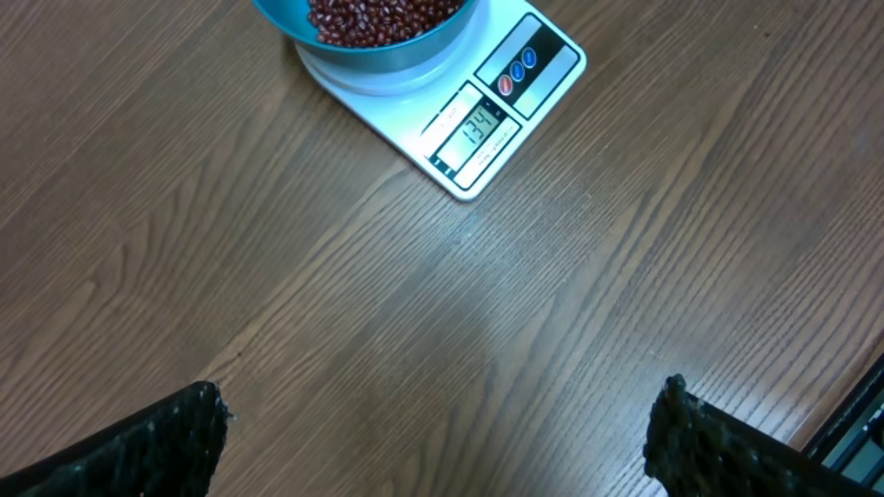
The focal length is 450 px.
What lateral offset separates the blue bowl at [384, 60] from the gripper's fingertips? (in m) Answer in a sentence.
Lining my fingers up with the blue bowl at [384, 60] takes a sideways move of 0.038 m to the left.
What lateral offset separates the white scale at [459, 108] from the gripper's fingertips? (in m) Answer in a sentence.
Lining my fingers up with the white scale at [459, 108] takes a sideways move of 0.011 m to the right.
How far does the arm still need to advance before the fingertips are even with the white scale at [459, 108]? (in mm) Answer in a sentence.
Only counting the approach direction, the white scale at [459, 108] is forward of the fingertip plane by 283 mm.
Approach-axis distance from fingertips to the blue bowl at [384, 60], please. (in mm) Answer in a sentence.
In the pointing direction, the distance still to close between the jaws and the blue bowl at [384, 60] is 241 mm.
